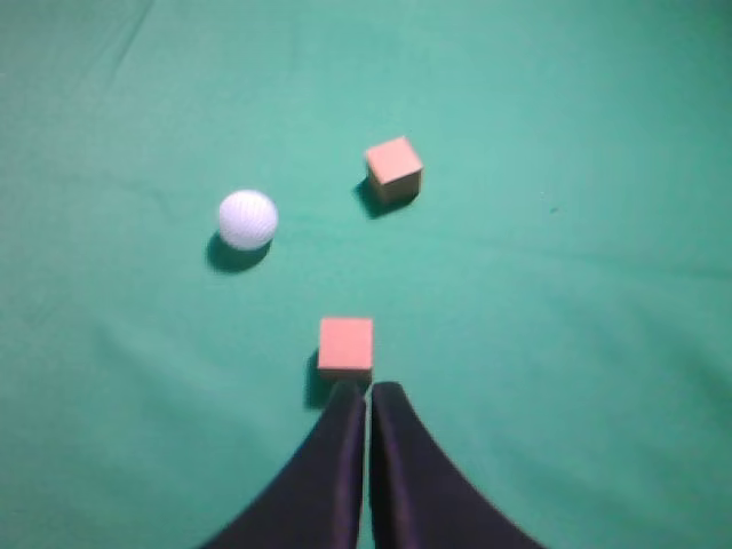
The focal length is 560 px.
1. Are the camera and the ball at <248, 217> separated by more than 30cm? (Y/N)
Y
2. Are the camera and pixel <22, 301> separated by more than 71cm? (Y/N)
N
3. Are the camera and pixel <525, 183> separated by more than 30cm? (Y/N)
Y
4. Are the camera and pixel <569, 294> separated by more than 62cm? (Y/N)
N
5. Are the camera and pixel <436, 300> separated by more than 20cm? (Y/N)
Y
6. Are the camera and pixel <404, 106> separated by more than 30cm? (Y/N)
Y
